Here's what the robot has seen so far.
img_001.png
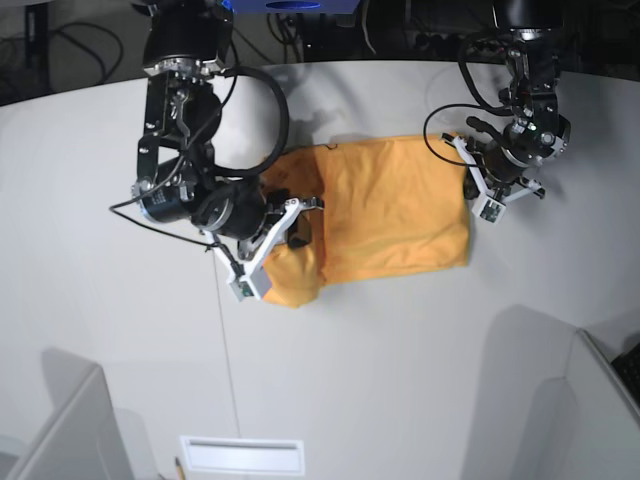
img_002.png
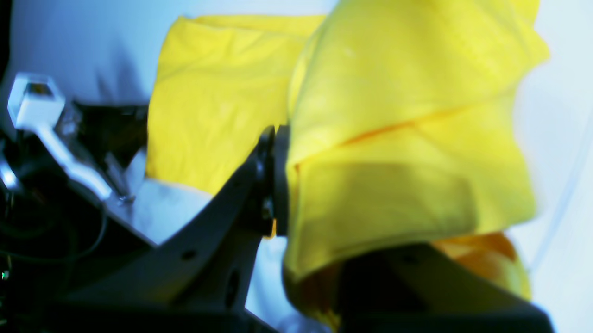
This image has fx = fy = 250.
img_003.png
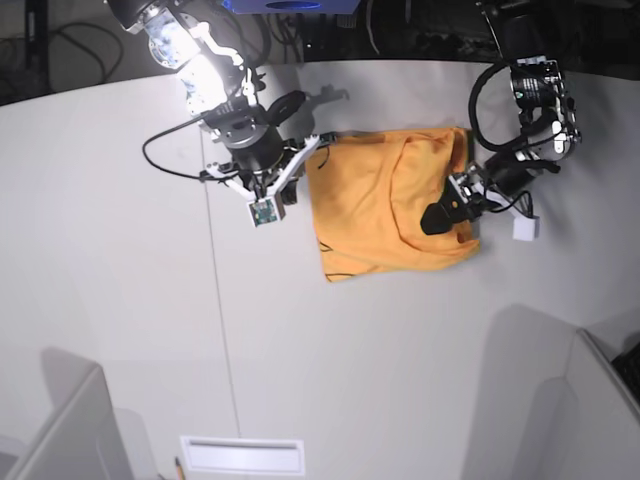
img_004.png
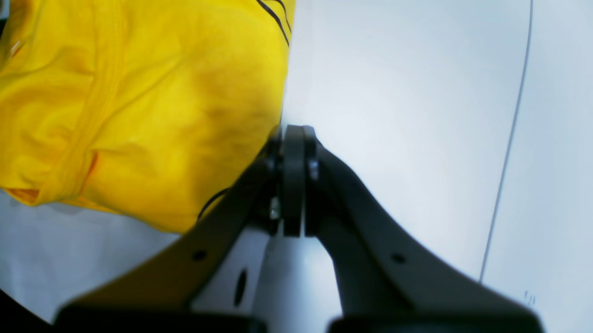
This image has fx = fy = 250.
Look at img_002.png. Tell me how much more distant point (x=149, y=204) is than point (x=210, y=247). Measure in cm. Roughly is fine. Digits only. 28
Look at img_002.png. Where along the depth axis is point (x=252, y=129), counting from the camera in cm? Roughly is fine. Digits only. 27
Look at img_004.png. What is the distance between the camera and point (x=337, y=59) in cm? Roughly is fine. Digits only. 19
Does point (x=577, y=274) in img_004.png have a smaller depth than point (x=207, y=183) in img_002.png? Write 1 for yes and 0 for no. 1
